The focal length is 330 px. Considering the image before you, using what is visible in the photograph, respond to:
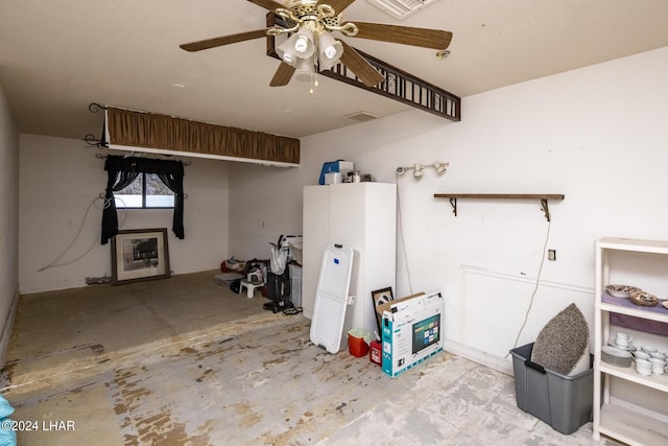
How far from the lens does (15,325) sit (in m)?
4.08

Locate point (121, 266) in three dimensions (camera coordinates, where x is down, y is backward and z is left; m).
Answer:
(0.82, -6.18, 3.96)

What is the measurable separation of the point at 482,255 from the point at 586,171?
1.08m

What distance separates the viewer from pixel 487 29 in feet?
6.58

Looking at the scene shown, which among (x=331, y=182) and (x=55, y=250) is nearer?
(x=331, y=182)

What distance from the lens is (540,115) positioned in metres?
2.80

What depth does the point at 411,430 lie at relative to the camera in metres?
2.28

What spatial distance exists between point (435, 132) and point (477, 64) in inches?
41.3

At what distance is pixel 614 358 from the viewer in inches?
87.0

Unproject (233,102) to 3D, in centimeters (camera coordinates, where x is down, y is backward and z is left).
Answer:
(-125, -346, 105)

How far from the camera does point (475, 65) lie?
2.53 m

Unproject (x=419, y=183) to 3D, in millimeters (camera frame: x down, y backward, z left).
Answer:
(-444, -3715, -953)

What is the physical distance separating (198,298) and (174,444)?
133 inches

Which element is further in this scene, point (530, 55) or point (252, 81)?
point (252, 81)

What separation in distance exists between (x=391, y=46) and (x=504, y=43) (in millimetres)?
738

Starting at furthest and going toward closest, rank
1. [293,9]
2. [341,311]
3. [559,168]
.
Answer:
[341,311] → [559,168] → [293,9]

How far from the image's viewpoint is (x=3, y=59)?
8.03 ft

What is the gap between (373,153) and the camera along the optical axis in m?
4.20

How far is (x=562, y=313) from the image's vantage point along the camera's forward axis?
8.25 ft

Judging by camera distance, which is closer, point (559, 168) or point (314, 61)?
point (314, 61)

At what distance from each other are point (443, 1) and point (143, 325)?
4.52 meters

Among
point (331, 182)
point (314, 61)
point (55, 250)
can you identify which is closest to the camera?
point (314, 61)

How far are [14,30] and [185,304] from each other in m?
3.81
